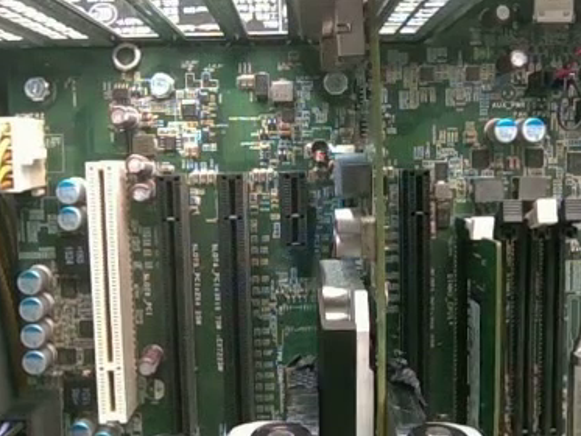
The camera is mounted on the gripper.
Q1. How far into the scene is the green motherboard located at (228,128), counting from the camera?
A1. I'd say 20.8 centimeters.

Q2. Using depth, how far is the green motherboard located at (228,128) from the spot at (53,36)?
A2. I'd say 6.1 centimeters.

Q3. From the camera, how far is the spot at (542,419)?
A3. It's about 21.5 centimeters away.

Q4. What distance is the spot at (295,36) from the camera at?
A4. Approximately 20.1 centimeters.

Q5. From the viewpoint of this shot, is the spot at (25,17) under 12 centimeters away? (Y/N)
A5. N

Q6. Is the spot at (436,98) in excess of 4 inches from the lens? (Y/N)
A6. Y

